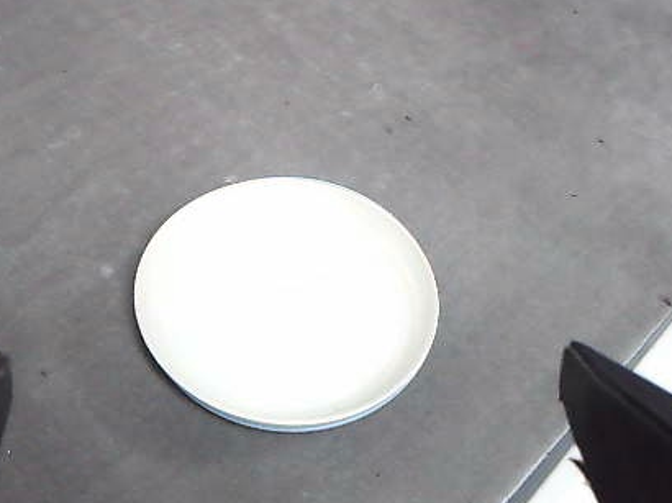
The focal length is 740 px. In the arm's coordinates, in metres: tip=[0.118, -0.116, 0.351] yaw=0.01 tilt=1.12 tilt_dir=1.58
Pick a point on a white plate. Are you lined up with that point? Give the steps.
White plate: at (286, 295)
Where the gripper would land, going straight down: below the picture
Gap right in the picture ~ -0.002 m
Gap up in the picture ~ 0.241 m
Picture right, in the arm's axes = (cos(yaw), sin(yaw)) = (cos(0.01), sin(0.01)) = (1.000, 0.010)
Picture up, in the arm's axes = (-sin(yaw), cos(yaw)) = (-0.010, 1.000)
Move = gap right * picture right + gap up * picture up = -0.002 * (1.000, 0.010) + 0.241 * (-0.010, 1.000) = (-0.004, 0.241) m
Goal = tip + move = (0.118, -0.116) + (-0.004, 0.241) = (0.114, 0.125) m
Distance to move = sqrt((-0.004)**2 + 0.241**2) = 0.241 m
Lined up (within 0.02 m)? 0.241 >= 0.02, so no
